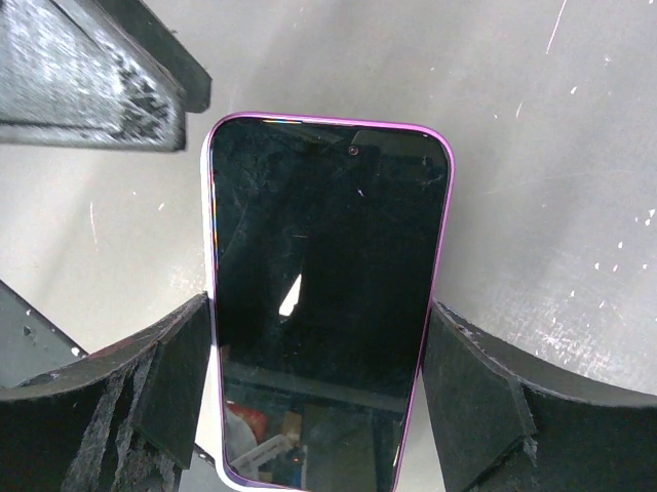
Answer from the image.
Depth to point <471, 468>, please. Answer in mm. 94
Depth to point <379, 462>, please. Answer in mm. 149
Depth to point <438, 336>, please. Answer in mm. 120
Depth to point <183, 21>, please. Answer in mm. 236
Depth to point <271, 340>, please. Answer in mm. 138
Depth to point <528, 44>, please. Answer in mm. 186
